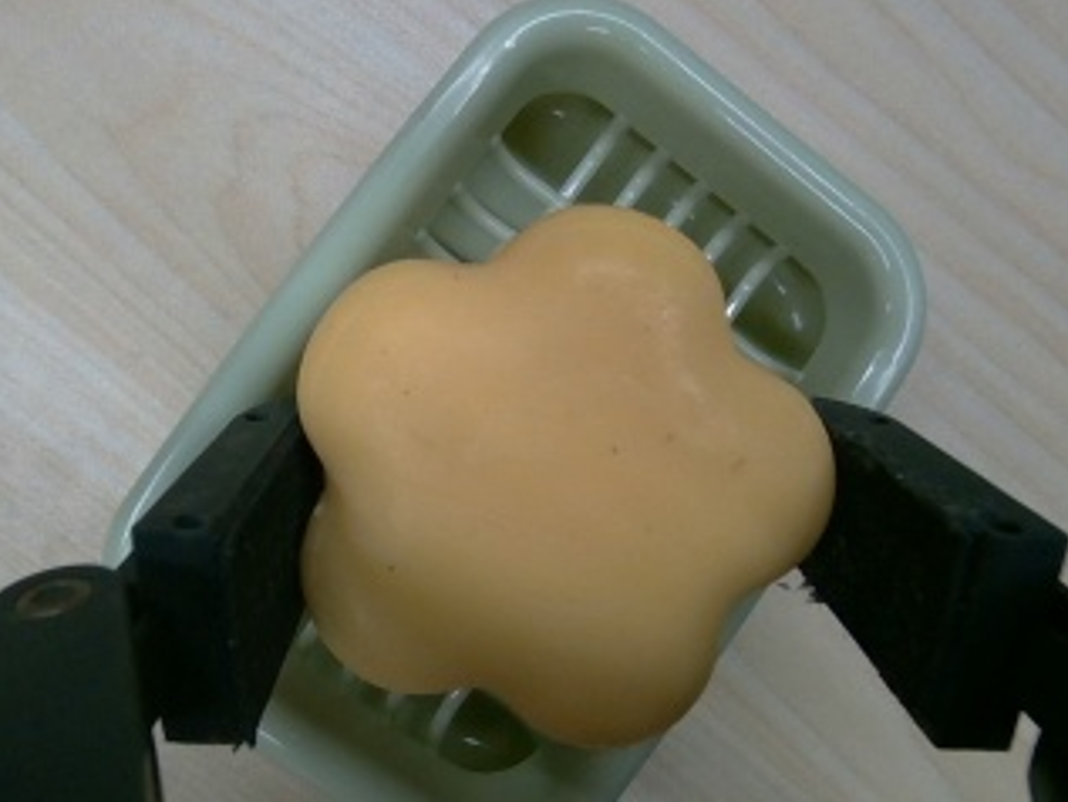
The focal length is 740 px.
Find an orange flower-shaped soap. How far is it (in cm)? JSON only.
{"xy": [577, 466], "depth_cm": 7.4}
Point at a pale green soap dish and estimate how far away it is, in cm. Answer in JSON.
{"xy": [577, 112], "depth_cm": 12.4}
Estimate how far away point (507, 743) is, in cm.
12.0
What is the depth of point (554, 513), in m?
0.074
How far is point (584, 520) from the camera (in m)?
0.074
